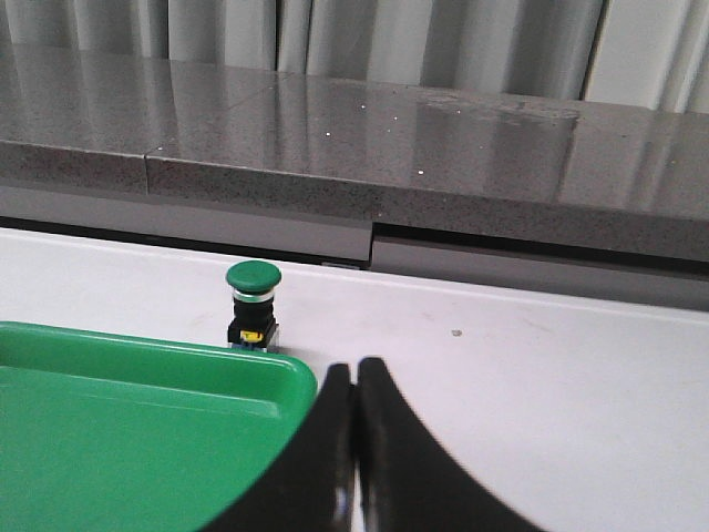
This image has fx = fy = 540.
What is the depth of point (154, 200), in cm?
55.1
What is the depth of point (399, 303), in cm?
50.6
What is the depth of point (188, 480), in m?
0.312
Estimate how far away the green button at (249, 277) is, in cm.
37.0
